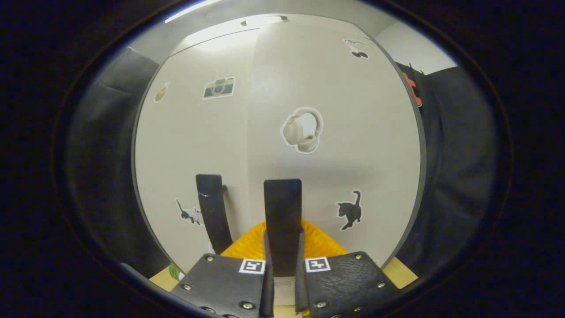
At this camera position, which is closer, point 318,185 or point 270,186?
point 270,186

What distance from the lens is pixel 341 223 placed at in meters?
0.156

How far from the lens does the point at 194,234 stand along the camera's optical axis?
166 mm

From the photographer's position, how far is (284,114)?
0.155 meters

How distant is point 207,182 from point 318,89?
0.175 metres

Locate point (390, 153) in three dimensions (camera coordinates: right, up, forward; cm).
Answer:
(14.4, 1.3, 15.0)

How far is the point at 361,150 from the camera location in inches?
6.00

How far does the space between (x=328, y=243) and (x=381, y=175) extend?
0.122 meters

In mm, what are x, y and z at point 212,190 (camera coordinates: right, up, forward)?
(-69, -31, 123)

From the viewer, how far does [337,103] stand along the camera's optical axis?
15.2 cm

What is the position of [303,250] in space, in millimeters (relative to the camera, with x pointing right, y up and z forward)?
(14, -71, 82)

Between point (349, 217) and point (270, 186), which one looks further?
point (349, 217)

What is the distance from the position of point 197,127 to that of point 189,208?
13.0cm

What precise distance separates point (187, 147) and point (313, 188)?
0.566ft

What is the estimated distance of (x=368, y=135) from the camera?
0.496 feet

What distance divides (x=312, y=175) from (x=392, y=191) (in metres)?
0.123

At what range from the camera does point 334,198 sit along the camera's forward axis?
6.12 inches

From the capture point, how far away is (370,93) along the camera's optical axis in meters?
0.149

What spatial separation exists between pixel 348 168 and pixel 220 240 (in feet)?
0.577

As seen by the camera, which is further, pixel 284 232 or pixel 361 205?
pixel 361 205

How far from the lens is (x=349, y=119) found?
152 mm
